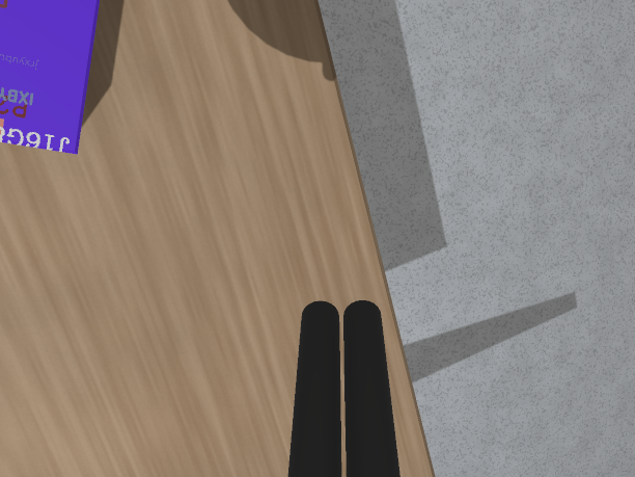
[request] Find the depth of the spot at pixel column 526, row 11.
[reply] Depth: 1315 millimeters.
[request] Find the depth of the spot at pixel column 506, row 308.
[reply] Depth: 1467 millimeters.
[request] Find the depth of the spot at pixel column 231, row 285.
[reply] Depth: 242 millimeters.
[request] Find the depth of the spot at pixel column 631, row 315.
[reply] Depth: 1593 millimeters.
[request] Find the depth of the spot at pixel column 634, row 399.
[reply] Depth: 1662 millimeters.
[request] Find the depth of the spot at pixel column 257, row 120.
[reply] Depth: 231 millimeters.
